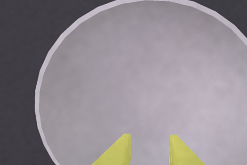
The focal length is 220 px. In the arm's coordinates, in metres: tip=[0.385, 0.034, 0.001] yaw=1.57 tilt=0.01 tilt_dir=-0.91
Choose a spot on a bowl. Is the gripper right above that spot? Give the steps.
Bowl: at (153, 91)
Spot straight below the gripper: (151, 92)
Error right in the picture: about 0.002 m
Error up in the picture: about 0.002 m
Picture right, in the arm's axes = (cos(yaw), sin(yaw)) = (cos(1.57), sin(1.57)) = (0.001, 1.000)
Picture up, in the arm's axes = (-sin(yaw), cos(yaw)) = (-1.000, 0.001)
Move = error right * picture right + error up * picture up = 0.002 * (0.001, 1.000) + 0.002 * (-1.000, 0.001) = (-0.002, 0.002) m
Target = tip + move = (0.385, 0.034) + (-0.002, 0.002) = (0.383, 0.036) m
Length of the move = sqrt((-0.002)^2 + 0.002^2) = 0.003 m
Lined up (within 0.02 m)? 0.003 < 0.02, so yes
